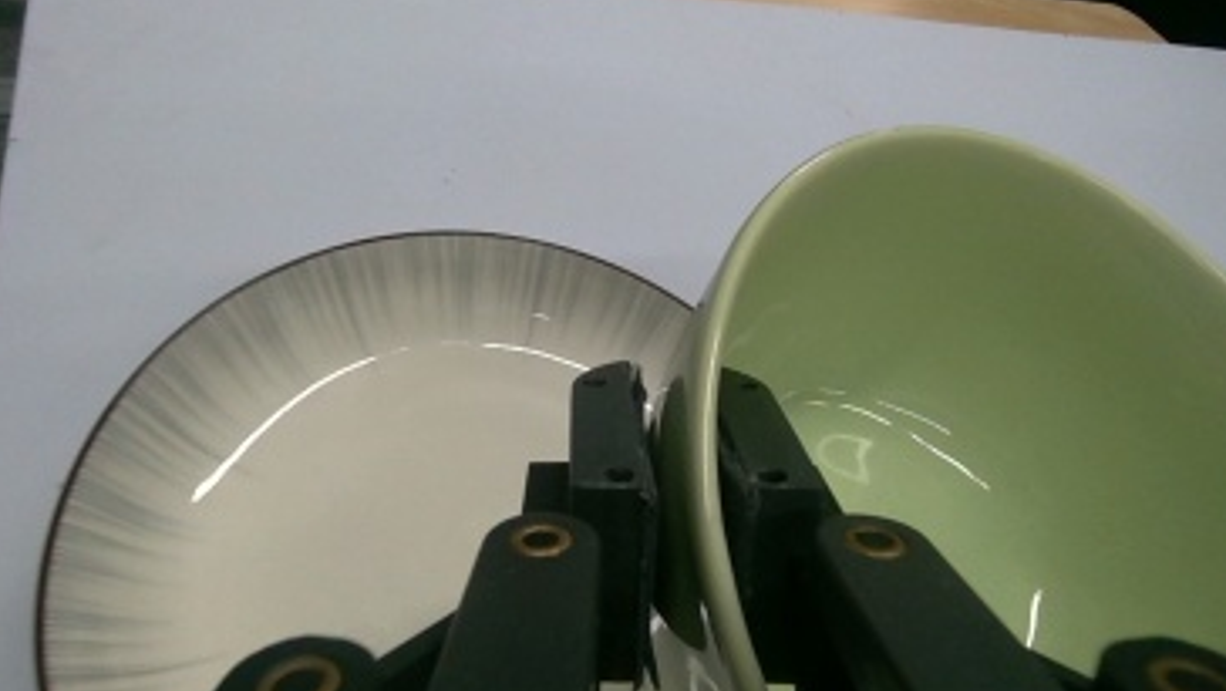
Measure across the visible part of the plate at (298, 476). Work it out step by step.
True span ~ 16.7 cm
Opposite edges: (37, 624), (645, 282)
Apparent span = sqrt((645 - 37)**2 + (624 - 282)**2) = 698 px
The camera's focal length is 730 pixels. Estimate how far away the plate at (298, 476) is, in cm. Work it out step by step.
Distance = focal length * true span / apparent span = 730 * 16.7 / 698 = 17.5 cm
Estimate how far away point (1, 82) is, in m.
1.09
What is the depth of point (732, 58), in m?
0.37
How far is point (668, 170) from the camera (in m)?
0.31
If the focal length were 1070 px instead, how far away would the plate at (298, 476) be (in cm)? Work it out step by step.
Distance = focal length * true span / apparent span = 1070 * 16.7 / 698 = 25.6 cm
